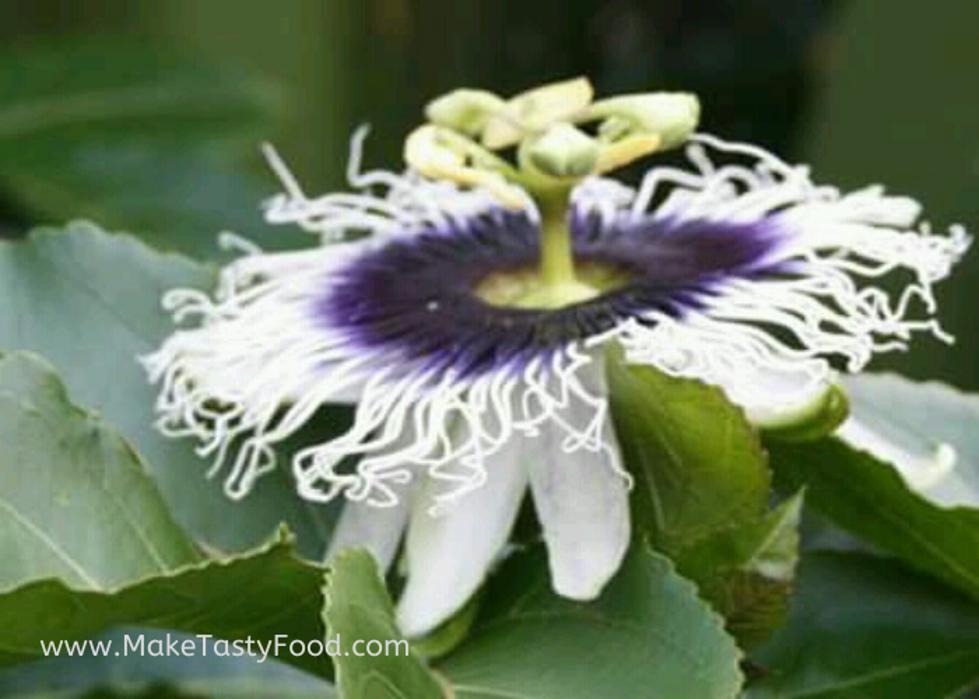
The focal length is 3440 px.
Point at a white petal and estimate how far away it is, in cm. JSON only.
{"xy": [459, 541], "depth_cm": 25.7}
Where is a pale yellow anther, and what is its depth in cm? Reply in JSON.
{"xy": [455, 165], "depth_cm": 26.7}
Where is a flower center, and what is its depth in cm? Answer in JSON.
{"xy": [546, 291], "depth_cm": 27.8}
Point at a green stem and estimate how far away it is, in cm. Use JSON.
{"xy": [555, 239], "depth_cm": 27.4}
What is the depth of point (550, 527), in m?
0.255
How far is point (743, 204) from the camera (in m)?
0.288
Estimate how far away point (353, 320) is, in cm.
28.1
